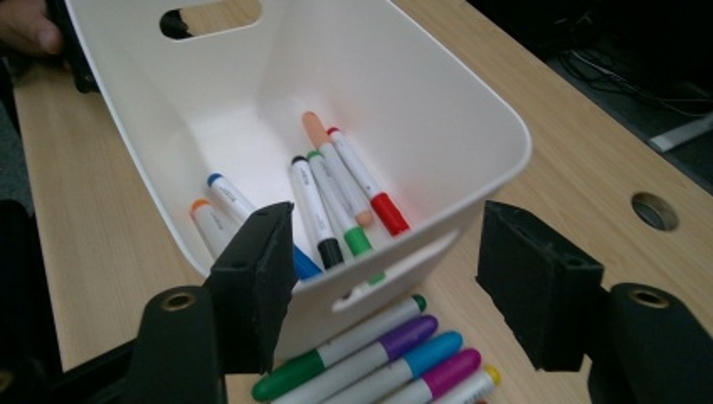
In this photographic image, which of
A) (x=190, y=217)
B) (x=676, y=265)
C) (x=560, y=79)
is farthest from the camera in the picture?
(x=560, y=79)

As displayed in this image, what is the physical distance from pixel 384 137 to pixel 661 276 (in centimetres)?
28.3

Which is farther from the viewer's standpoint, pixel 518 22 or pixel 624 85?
pixel 624 85

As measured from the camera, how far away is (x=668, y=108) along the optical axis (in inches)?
62.55

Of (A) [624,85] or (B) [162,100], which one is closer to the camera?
(B) [162,100]

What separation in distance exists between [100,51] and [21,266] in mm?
221

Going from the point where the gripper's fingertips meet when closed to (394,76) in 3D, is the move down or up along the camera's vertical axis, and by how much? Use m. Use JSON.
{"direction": "up", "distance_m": 0.102}

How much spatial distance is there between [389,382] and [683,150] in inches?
71.75

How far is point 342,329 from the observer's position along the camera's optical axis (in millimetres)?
244

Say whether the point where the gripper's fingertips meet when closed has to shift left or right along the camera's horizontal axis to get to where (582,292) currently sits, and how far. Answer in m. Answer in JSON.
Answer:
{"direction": "right", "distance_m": 0.034}

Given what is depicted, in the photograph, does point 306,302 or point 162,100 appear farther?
point 162,100

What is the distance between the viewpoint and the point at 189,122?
33.5 centimetres

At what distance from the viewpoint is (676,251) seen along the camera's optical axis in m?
0.347

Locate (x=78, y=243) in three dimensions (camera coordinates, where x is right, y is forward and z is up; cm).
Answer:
(-20.9, 27.3, -3.0)

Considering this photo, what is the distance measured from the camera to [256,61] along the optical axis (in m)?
0.336

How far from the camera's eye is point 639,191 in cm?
38.6

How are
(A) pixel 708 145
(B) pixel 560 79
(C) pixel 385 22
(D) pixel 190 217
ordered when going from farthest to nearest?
(A) pixel 708 145
(B) pixel 560 79
(D) pixel 190 217
(C) pixel 385 22

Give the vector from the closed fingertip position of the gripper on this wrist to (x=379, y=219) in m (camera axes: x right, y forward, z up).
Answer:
(0.011, 0.198, -0.006)

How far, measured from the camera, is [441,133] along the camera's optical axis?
0.252 meters

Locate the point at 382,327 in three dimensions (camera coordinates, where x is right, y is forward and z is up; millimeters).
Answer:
(19, 256, -87)

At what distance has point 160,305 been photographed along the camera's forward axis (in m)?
0.064

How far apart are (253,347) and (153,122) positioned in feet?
0.947

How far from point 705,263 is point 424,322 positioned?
296mm

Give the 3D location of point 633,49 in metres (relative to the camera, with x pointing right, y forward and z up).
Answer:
(1.340, 1.745, 0.740)

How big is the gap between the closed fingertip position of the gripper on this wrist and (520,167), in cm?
9.5

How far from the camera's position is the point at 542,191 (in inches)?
14.48

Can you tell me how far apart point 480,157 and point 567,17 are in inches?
68.71
